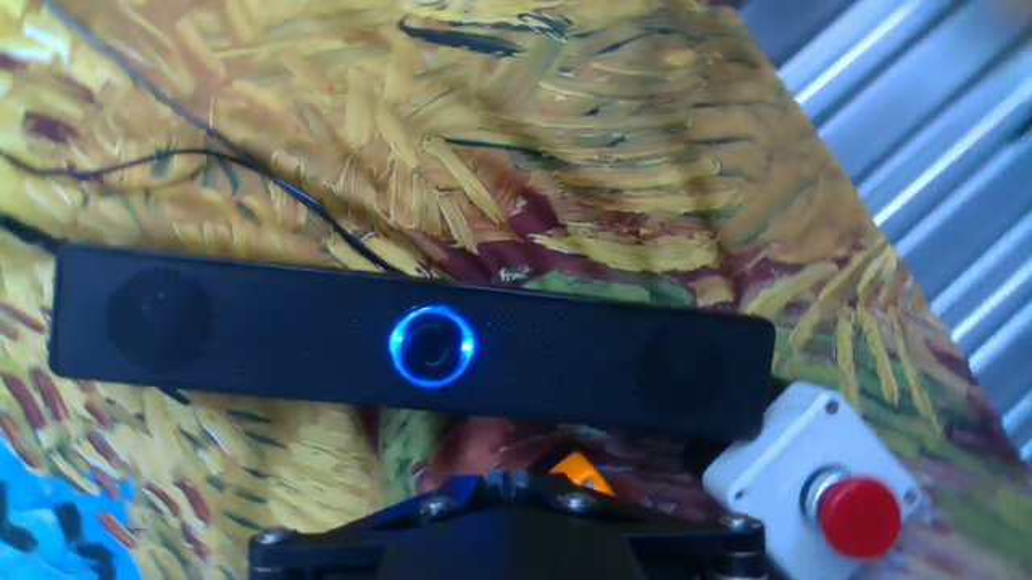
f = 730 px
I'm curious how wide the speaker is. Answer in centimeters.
About 5.6 centimetres

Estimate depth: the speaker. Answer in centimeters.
About 31.6 centimetres

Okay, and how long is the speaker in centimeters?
About 32.0 centimetres

